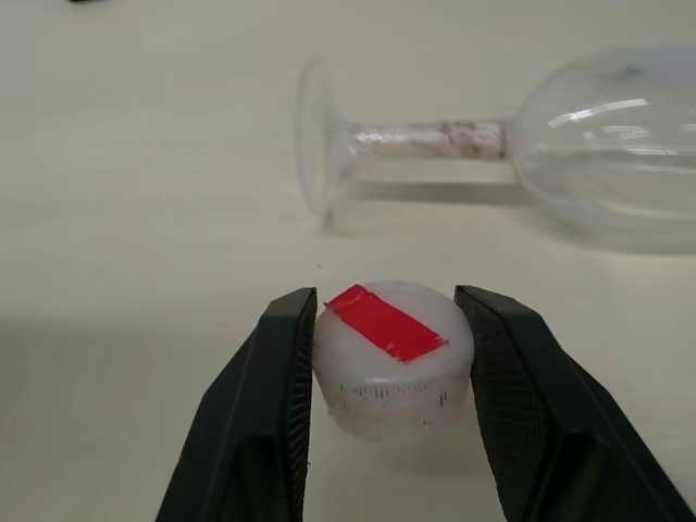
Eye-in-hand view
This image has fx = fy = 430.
Operator: Which is farther from the spot the photo was taken from, the point at (420,348) or the point at (358,195)?
Robot: the point at (358,195)
Operator: Which is farther from the spot the photo was taken from, the point at (618,430) or the point at (430,424)?
Robot: the point at (430,424)
Operator: Distance of the cap at (392,370) from the lens?
Robot: 78 mm
Operator: Compute the depth of the point at (475,394) in camera coordinates.
Robot: 89 mm
Operator: Compute the norm of the vector from the point at (390,296) to the cap at (392,370).
Robot: 18 mm
Operator: Compute the depth of the point at (390,296) in camera coordinates.
Robot: 91 mm
